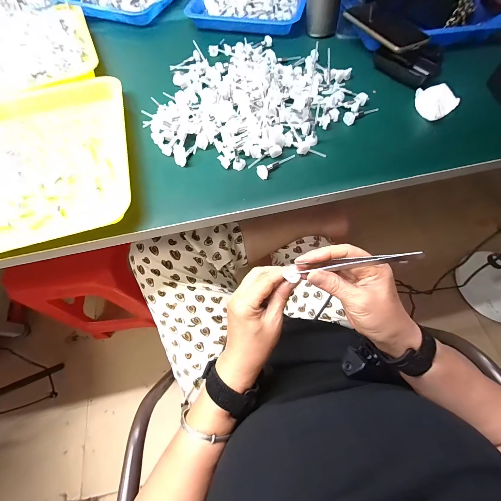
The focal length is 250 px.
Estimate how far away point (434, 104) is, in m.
0.399
